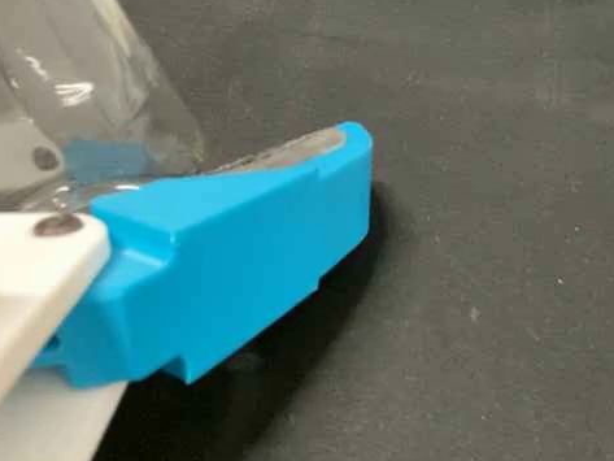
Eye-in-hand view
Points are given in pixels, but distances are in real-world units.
The Euclidean distance from the point at 378,182 to the point at 197,420 measures ten centimetres.
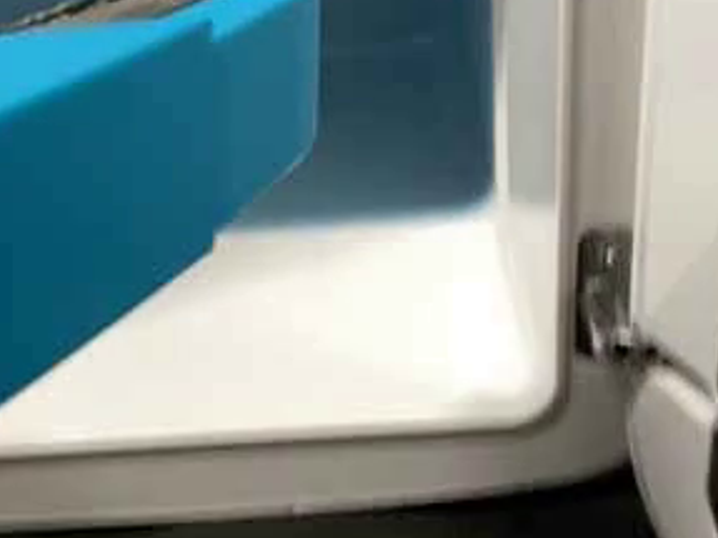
The Euclidean distance from the point at 604,334 to the point at 391,536 measures seven centimetres.
